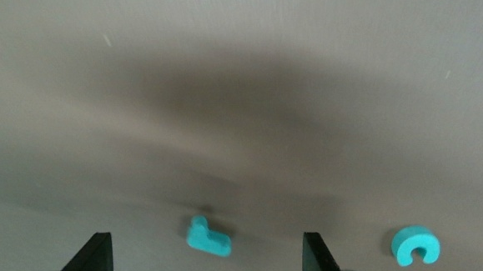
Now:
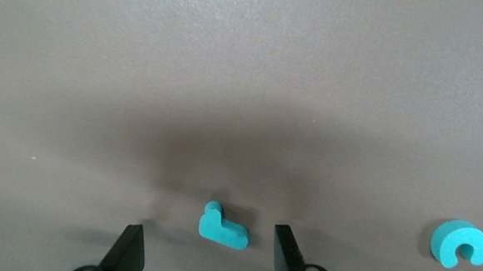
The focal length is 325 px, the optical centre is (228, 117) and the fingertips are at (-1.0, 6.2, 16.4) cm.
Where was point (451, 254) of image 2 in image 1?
[407, 255]
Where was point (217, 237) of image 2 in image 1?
[203, 246]
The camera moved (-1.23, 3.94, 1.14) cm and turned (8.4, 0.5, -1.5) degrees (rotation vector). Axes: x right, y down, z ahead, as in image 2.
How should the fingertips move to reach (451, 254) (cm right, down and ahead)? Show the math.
Match in image 1: (407, 255)
Lens distortion: small
Without the rotation = (407, 255) rotated by (-8.4, -0.5, 1.5) degrees = (413, 320)
Disparity in y = 320 - 254 = 66 px
Pixels from centre = 320 - 117 = 203 px
Depth = (focal length * move down - pixels from centre * move ahead) / disparity = (325 * 3.94 - 203 * 1.14) / 66 = (1280.5 - 231.42) / 66 = 1049.08 / 66 = 15.9 cm
Right of the camera ~ 11.1 cm
Down from the camera ~ 6.8 cm
From the fingertips = (right, down, depth) - fingertips = (11.1, 6.8, 15.9) - (-1.0, 6.2, 16.4) = (12.1, 0.6, -0.5) cm
Between the fingers? no
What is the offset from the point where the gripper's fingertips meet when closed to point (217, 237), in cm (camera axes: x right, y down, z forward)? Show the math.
Match in image 1: (203, 246)
Lens distortion: small
Without the rotation = (203, 246) rotated by (-8.4, -0.5, 1.5) degrees = (194, 304)
Disparity in y = 304 - 237 = 67 px
Pixels from centre = 304 - 117 = 187 px
Depth = (focal length * move down - pixels from centre * move ahead) / disparity = (325 * 3.94 - 187 * 1.14) / 67 = (1280.5 - 213.18) / 67 = 1067.32 / 67 = 15.9 cm
Right of the camera = (x - centre x) * depth / focal length = (217 - 228) * 15.9 / 325 = -0.5 cm
Down from the camera = (y - centre y) * depth / focal length = (237 - 117) * 15.9 / 325 = 5.9 cm
From the fingertips = (right, down, depth) - fingertips = (-0.5, 5.9, 15.9) - (-1.0, 6.2, 16.4) = (0.5, -0.3, -0.5) cm
Between the fingers? yes
